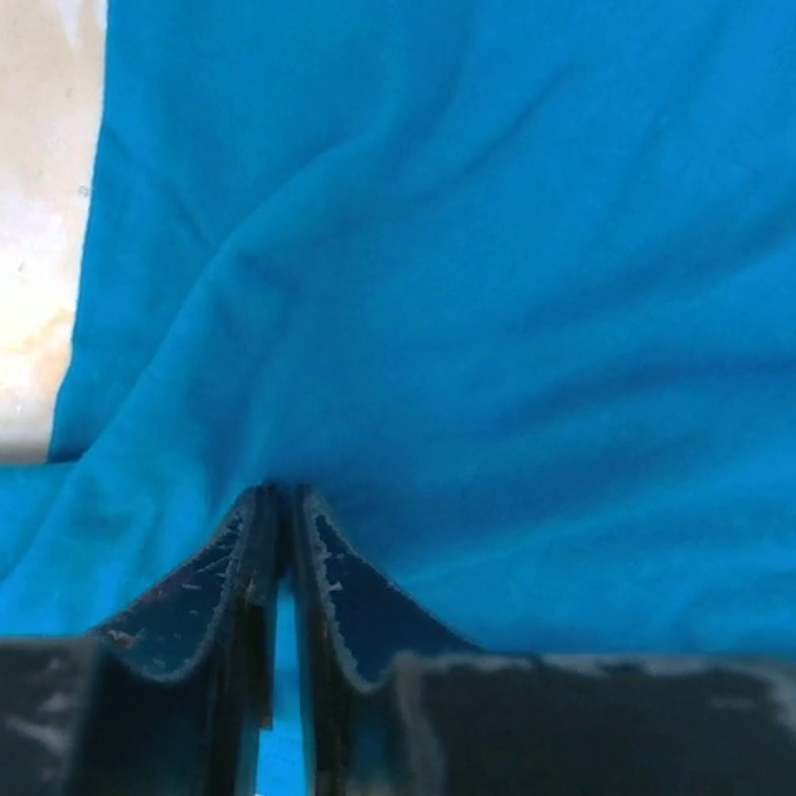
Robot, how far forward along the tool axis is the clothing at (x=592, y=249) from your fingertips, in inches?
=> 1.0in.
